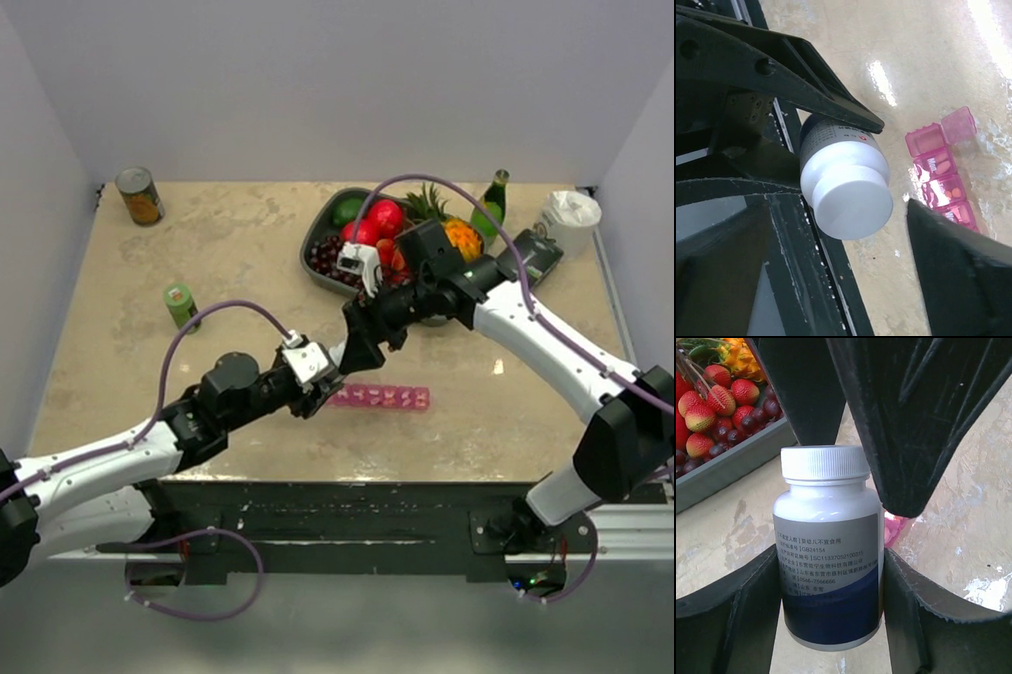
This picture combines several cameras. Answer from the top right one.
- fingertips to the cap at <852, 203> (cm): 2
